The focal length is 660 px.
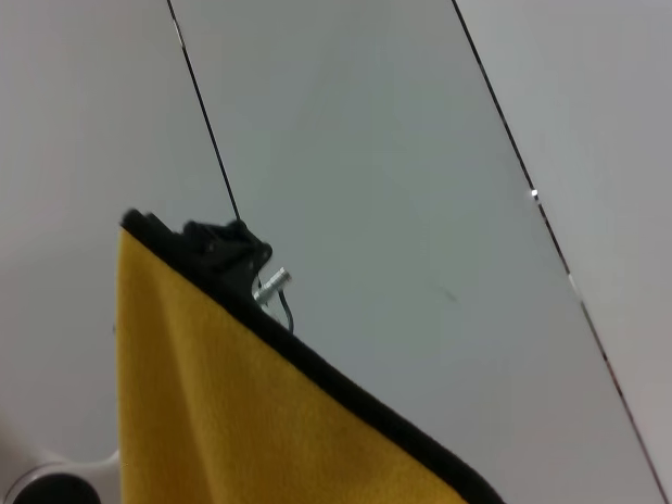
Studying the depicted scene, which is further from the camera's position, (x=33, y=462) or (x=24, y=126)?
(x=24, y=126)

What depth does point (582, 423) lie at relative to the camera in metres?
0.811

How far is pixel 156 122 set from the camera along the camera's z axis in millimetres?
884

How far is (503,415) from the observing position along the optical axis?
80.2cm

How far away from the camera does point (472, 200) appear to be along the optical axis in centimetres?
86.7

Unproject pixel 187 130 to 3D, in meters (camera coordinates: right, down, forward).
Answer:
(-0.198, -0.161, 0.882)

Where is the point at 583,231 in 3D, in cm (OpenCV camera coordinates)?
(30.4, -2.5, 80.7)

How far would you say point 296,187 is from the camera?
0.863 meters

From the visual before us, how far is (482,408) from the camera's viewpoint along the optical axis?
0.802 metres

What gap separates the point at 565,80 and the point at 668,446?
454 millimetres

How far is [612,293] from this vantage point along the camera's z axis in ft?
2.600

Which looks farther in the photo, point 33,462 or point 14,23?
point 14,23

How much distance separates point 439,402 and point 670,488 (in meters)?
0.300

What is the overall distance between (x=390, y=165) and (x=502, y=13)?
0.812 feet

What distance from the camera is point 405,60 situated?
922 mm

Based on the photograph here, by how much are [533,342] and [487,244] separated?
0.446ft
